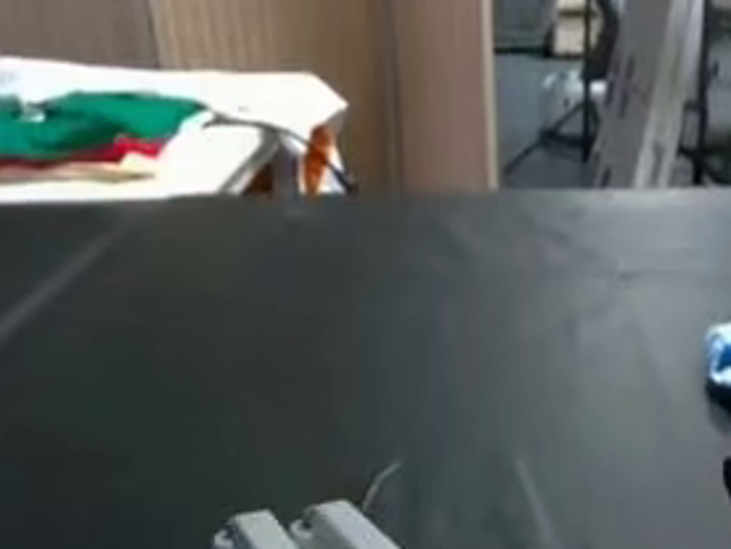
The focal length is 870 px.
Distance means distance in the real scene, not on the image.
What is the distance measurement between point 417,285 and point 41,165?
0.418 m

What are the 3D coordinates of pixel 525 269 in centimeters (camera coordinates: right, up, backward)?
(10.5, 0.3, -55.7)

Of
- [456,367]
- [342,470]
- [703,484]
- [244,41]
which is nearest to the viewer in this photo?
[703,484]

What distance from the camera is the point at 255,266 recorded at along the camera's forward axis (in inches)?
23.59

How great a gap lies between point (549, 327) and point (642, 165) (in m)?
2.288

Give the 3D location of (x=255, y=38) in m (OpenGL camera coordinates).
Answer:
(-0.222, 0.497, -1.909)

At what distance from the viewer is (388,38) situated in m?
2.003

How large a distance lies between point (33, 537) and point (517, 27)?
233.62 inches

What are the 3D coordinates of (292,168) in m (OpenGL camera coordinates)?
(-0.097, 0.150, -1.281)

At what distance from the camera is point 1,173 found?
0.819 metres

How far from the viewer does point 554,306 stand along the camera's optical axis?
1.655 feet

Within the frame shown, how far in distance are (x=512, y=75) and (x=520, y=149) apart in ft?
5.153

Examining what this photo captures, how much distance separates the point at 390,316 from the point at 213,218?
23.0cm

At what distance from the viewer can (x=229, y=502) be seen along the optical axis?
1.218 ft

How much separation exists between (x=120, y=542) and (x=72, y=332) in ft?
0.656

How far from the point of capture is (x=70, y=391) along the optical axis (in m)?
0.469

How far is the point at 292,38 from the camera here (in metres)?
1.939

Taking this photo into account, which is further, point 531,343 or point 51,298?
point 51,298

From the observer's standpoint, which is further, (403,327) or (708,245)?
(708,245)

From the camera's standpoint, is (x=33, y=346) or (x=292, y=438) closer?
(x=292, y=438)

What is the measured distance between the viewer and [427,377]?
0.443 meters

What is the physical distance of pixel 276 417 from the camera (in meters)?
0.424

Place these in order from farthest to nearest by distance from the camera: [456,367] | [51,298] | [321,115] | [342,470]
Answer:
1. [321,115]
2. [51,298]
3. [456,367]
4. [342,470]
